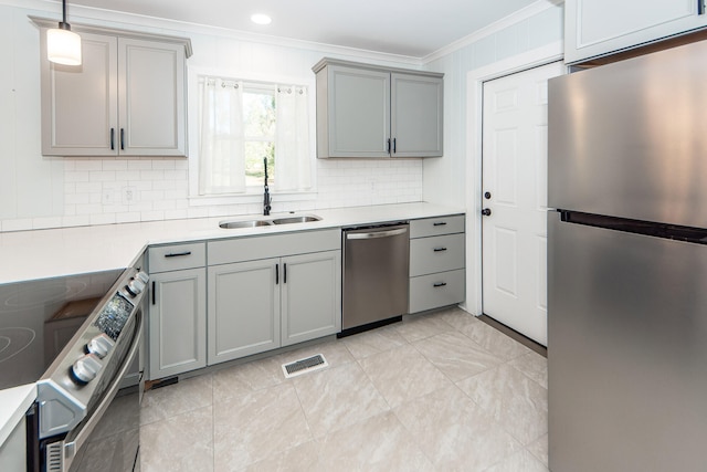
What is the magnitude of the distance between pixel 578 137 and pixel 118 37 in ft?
8.62

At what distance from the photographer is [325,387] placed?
225 cm

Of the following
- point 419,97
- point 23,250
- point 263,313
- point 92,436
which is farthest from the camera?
point 419,97

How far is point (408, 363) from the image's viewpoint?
2.52 meters

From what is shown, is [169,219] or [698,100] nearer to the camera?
[698,100]

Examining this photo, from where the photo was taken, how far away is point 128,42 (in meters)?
2.29

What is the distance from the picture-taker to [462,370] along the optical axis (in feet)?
7.91

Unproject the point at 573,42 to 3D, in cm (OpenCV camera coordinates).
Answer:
(93, -81, 153)

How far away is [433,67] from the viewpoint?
3559 mm

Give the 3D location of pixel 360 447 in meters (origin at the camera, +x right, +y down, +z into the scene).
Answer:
(0.04, 1.03, 1.78)

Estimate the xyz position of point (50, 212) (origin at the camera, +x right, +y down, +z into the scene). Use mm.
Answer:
(-2031, -155, 2436)

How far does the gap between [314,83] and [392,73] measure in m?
0.69

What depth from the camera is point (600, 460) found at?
1.33 metres

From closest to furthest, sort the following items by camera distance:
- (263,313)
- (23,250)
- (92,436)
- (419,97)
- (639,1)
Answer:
(92,436)
(639,1)
(23,250)
(263,313)
(419,97)

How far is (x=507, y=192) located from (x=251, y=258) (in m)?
2.05

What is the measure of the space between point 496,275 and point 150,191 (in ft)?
9.38

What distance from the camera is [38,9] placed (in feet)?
7.68

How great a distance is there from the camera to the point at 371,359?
257cm

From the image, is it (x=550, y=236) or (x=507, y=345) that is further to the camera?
(x=507, y=345)

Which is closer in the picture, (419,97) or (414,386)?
(414,386)

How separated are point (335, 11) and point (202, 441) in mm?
2771

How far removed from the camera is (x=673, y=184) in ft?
3.51

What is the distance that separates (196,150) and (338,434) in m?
2.27
